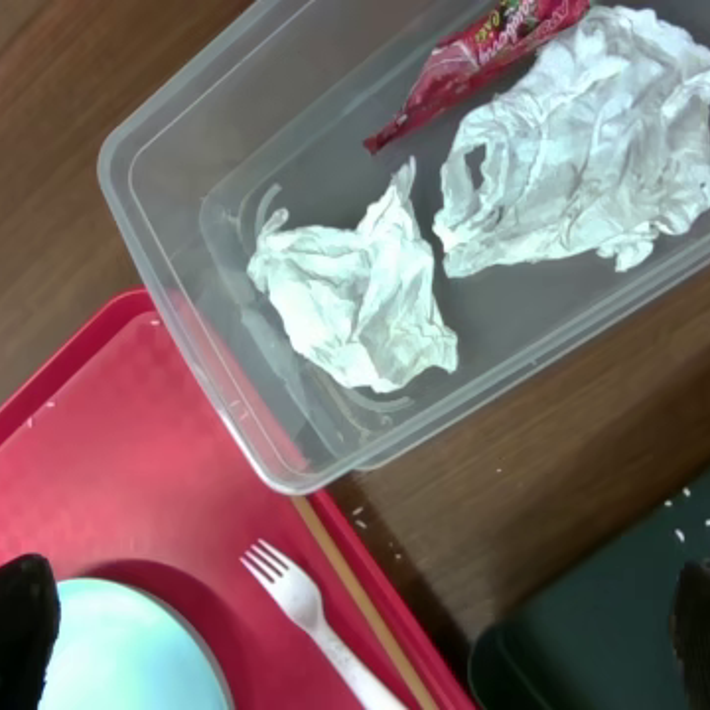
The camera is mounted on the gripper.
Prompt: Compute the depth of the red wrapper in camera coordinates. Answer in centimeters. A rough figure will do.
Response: 32 cm

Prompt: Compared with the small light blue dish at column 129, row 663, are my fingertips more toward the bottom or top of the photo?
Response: top

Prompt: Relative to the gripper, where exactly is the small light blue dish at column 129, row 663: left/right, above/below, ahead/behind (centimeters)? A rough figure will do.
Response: left by 15 cm, down by 27 cm, forward by 21 cm

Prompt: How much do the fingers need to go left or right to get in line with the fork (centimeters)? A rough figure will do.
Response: left by 5 cm

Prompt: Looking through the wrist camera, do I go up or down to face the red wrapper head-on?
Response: up

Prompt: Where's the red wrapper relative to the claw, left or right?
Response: right

